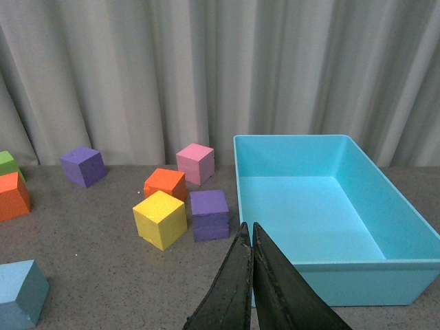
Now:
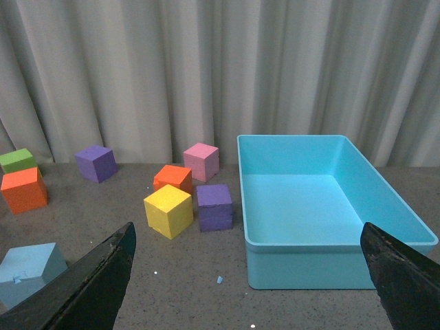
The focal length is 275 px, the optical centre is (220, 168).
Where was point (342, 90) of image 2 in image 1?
[344, 86]
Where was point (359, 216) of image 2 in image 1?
[365, 223]
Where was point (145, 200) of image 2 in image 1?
[134, 209]
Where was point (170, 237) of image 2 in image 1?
[162, 248]
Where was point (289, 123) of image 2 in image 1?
[288, 122]
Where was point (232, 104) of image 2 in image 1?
[228, 102]
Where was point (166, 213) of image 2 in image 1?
[156, 224]
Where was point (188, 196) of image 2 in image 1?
[181, 203]
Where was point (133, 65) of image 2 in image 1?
[121, 61]
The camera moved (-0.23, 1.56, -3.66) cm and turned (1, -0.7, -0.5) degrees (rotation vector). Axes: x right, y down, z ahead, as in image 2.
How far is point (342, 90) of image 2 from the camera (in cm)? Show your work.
Same point in image 1: (344, 86)
Lens distortion: small
Without the rotation = (344, 86) rotated by (-1, 0.7, 0.5) degrees = (348, 92)
Shift in x = 348 − 342 = 6 px, too small to triangulate
Depth ≈ 65.8 cm
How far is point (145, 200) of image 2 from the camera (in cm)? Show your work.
Same point in image 1: (134, 209)
Lens distortion: small
Without the rotation = (134, 209) rotated by (-1, 0.7, 0.5) degrees = (137, 213)
Shift in y = 213 − 200 = 13 px
Pixels from centre = 213 − 168 = 45 px
Depth = (focal length × move down − pixels from centre × move ahead) ÷ shift = (275 × 1.56 − 45 × (-3.66)) ÷ 13 = (429 − (-164.7)) ÷ 13 = 593.7 ÷ 13 = 45.7 cm
